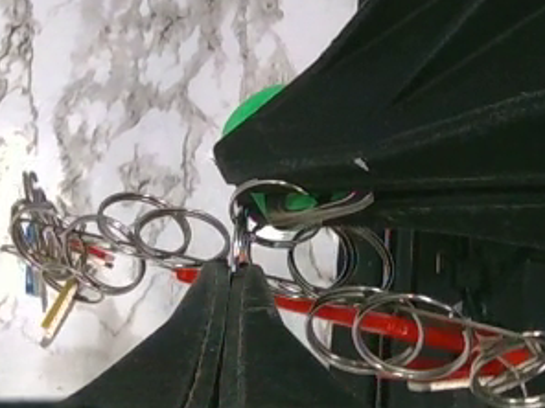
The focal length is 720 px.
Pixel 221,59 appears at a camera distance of 17 inches.
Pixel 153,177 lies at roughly 16 inches from the camera.
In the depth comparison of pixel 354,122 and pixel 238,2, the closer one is pixel 354,122.
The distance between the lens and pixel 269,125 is 5 inches.
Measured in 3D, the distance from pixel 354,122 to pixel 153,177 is 12 inches.
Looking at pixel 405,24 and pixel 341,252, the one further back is pixel 341,252.
